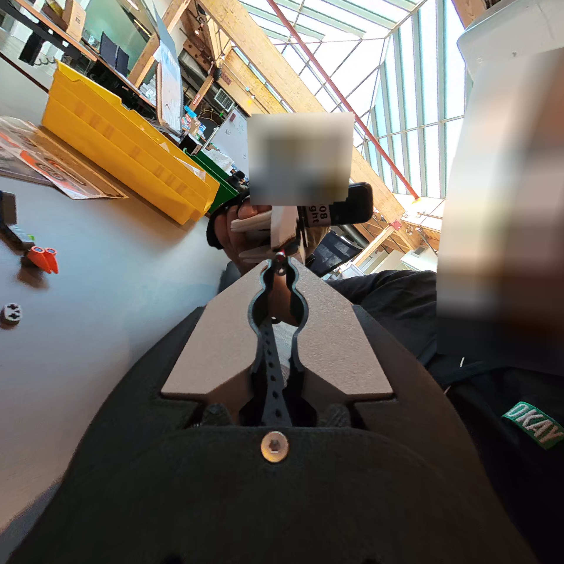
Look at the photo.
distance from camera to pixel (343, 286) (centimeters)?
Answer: 47.5 centimeters.
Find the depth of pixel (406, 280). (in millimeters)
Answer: 415 millimeters.
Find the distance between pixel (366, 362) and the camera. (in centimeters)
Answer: 7.2 centimeters.
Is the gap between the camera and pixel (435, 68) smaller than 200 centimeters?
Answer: Nope.
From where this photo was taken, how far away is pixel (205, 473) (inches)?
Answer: 1.8 inches.
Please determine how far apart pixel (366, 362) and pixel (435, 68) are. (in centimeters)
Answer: 660.9 centimeters.
